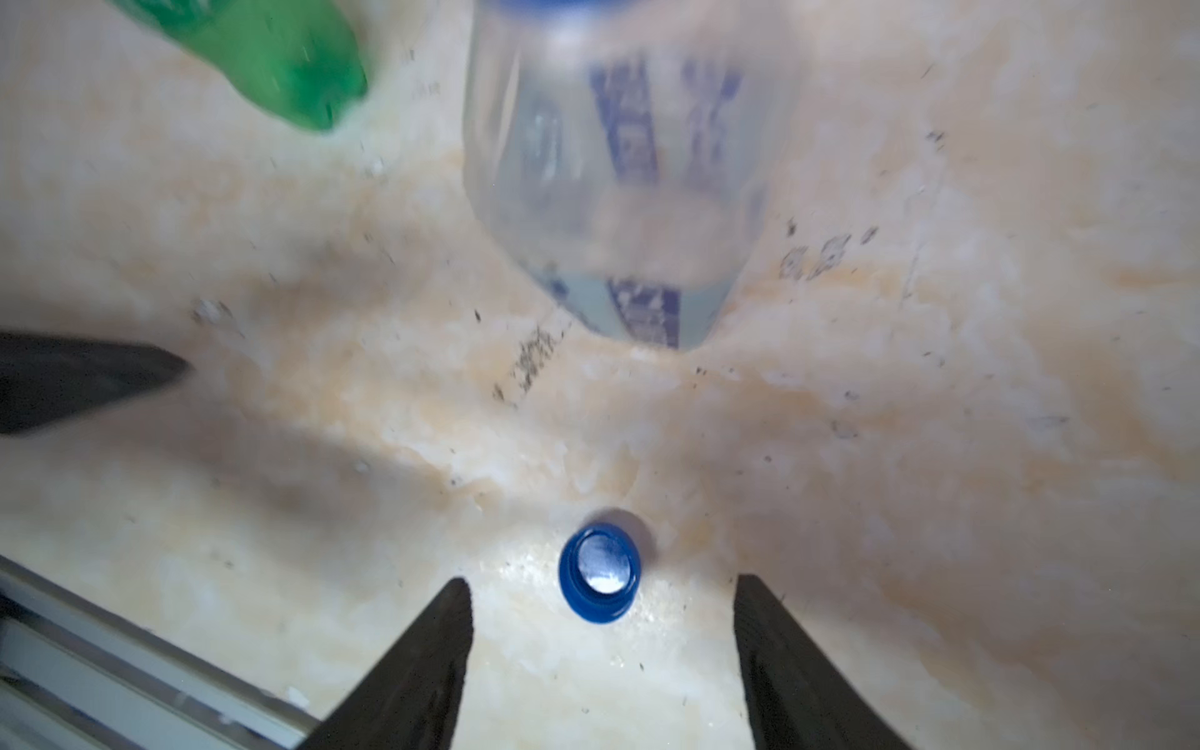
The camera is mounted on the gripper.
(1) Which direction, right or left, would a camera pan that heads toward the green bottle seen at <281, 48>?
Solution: Left.
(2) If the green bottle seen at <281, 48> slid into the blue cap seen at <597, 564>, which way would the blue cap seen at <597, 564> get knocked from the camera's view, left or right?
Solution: Right.
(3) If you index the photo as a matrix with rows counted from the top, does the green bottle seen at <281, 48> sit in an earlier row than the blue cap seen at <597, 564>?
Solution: Yes.
